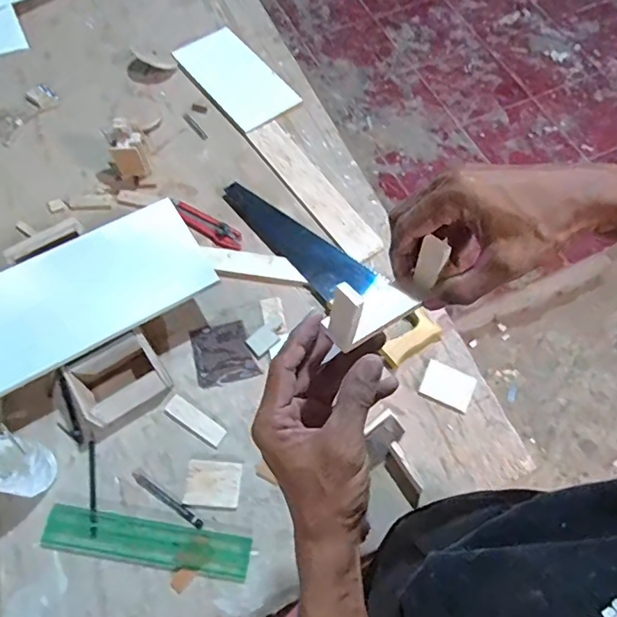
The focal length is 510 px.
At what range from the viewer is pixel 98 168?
2.917 ft

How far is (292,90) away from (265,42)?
145mm

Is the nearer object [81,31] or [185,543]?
[185,543]

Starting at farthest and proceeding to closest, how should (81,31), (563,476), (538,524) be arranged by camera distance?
(563,476) > (81,31) > (538,524)

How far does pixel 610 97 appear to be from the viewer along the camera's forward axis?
181.6cm

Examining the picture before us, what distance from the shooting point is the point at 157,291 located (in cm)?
72.4

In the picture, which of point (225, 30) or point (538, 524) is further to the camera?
point (225, 30)

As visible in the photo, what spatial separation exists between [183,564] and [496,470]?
42.6cm

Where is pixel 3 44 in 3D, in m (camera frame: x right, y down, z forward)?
(-0.602, -0.521, 1.007)

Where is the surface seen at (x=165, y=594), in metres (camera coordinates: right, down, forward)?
(-0.172, 0.343, 0.613)

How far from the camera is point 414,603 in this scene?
1.176 ft

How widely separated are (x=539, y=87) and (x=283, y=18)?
101.3 cm

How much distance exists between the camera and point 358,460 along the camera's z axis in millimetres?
314

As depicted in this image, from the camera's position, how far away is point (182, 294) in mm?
722

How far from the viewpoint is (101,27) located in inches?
41.66

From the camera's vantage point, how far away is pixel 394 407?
71.8 centimetres

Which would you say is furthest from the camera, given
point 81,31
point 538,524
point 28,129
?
point 81,31

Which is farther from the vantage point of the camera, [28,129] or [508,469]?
[28,129]

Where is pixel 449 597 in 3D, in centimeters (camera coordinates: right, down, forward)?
(9.3, 19.1, 33.7)

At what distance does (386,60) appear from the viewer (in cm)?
190.2

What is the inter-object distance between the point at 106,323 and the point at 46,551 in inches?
11.48

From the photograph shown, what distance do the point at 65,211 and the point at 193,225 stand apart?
217 millimetres

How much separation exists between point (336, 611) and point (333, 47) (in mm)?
2027
